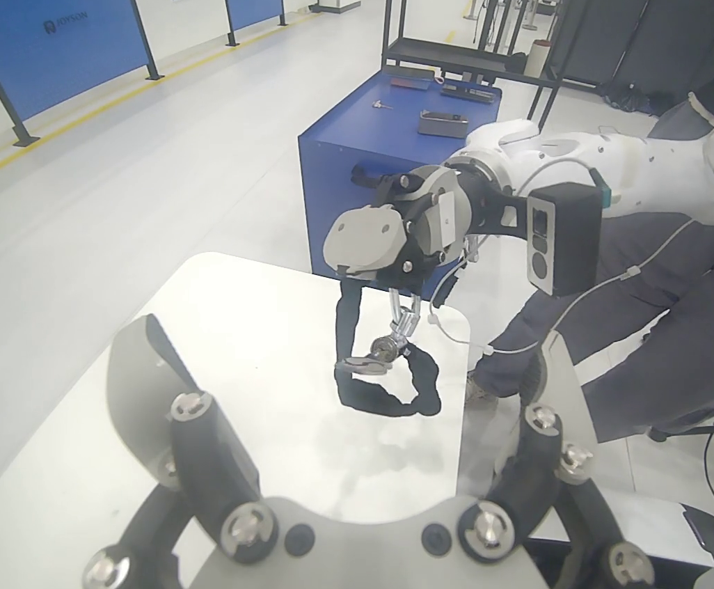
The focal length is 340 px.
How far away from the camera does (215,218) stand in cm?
188.4

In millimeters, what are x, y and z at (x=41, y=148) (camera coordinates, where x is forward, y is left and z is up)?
(2395, 2282, 1055)

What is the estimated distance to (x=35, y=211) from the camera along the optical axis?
1874 mm

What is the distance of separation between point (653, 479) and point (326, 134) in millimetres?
1461

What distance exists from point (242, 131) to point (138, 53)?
1.561 m

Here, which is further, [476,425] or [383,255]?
[476,425]

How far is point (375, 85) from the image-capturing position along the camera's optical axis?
41.03 inches

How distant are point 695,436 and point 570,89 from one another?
4.233m

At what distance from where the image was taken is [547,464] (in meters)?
0.071

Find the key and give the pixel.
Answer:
[360,365]

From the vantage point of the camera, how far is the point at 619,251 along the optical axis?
54.5 centimetres

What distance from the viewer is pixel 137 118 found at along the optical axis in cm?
275.7

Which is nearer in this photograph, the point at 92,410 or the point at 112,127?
the point at 92,410

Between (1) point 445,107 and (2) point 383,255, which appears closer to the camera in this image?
(2) point 383,255

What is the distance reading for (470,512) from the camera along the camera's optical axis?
5.8cm

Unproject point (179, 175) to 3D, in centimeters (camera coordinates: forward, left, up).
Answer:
(217.5, 113.0, 75.3)

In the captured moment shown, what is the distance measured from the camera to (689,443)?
1.054m

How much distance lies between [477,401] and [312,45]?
4.892 metres
